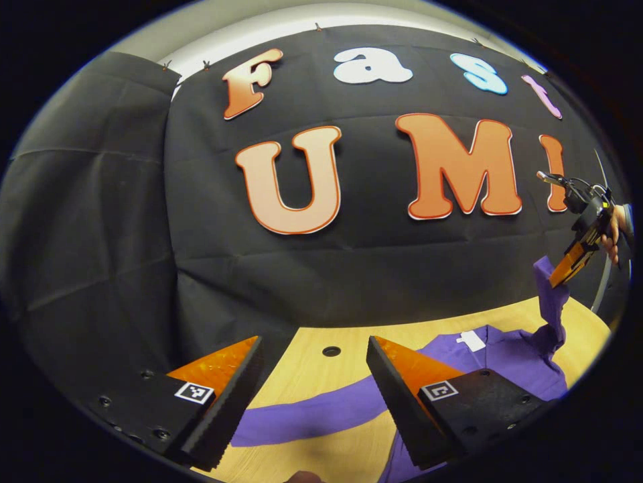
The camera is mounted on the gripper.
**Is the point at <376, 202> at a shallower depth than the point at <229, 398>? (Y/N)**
N

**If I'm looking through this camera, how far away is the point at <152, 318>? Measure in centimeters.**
52.0

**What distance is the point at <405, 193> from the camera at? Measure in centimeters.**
52.7

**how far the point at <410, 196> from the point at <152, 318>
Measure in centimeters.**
92.5

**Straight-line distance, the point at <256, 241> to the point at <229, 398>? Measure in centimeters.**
63.0

